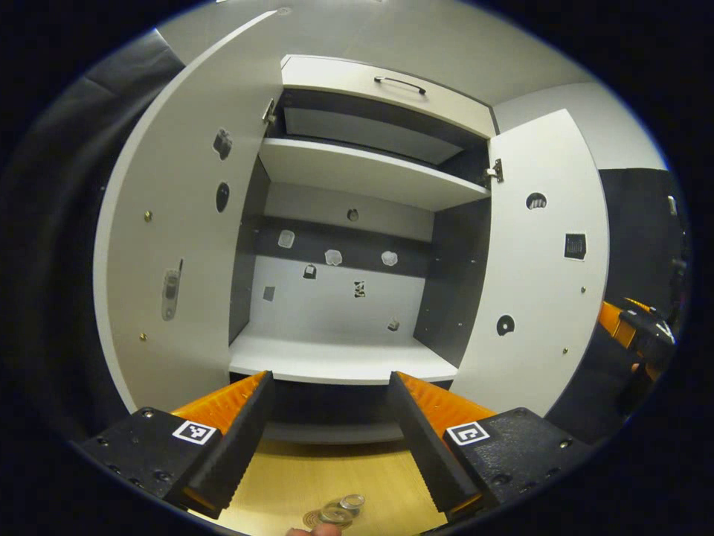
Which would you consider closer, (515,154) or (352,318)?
(515,154)

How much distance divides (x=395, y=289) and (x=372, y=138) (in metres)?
0.48

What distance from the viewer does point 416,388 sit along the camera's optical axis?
0.386 feet

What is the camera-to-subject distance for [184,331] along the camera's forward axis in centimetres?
17.6

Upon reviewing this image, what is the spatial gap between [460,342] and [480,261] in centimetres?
19.8

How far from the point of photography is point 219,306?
27.5cm

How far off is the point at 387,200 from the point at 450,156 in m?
0.24

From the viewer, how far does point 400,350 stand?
540mm

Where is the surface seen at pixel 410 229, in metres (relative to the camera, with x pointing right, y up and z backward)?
(0.154, 0.123, -0.656)

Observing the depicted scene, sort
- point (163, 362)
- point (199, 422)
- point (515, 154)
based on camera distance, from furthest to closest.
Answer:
1. point (515, 154)
2. point (163, 362)
3. point (199, 422)

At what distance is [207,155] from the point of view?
0.17 metres

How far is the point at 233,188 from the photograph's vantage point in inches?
10.18

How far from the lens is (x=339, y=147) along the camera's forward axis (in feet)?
1.21

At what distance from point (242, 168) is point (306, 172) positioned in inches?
8.96

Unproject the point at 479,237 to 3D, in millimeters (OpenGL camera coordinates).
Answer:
(265, 74, -462)

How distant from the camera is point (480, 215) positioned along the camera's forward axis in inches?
18.24

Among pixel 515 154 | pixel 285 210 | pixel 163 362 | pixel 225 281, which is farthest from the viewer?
pixel 285 210

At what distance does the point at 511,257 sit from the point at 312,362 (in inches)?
16.61

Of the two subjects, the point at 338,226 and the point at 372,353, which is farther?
the point at 338,226

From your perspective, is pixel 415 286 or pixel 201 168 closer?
pixel 201 168

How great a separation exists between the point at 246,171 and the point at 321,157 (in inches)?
6.21

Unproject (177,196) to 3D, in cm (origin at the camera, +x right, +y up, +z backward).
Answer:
(-13.6, 6.4, -13.7)

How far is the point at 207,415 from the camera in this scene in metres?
0.07
